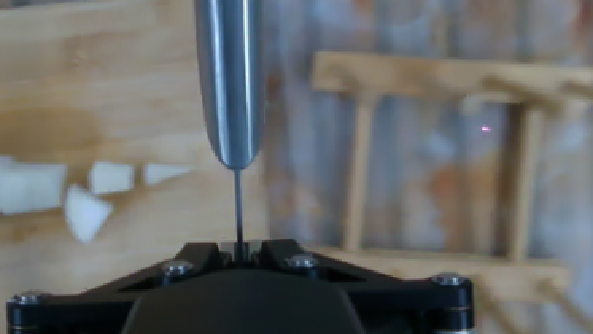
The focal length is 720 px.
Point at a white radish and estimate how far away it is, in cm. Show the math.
Pixel: (86, 210)
Opposite edges: (65, 205), (101, 226)
Apparent size = √((101 − 65)² + (226 − 205)²) = 42 px
Physical size ≈ 2.2 cm
Distance from the camera = focal length × physical size / apparent size = 720 × 2.2 / 42 = 37.7 cm
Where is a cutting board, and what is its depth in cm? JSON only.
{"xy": [40, 83], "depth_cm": 39.2}
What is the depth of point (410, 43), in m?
0.414
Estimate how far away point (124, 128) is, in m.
0.396
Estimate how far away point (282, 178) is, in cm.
42.0
